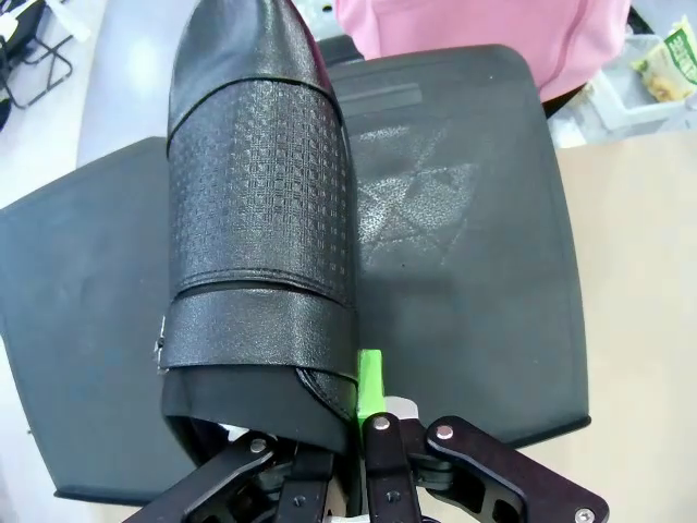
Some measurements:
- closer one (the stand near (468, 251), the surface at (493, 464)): the surface at (493, 464)
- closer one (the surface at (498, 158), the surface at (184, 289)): the surface at (184, 289)
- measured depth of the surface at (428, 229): 22.1 cm
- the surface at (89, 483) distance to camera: 23.9 cm
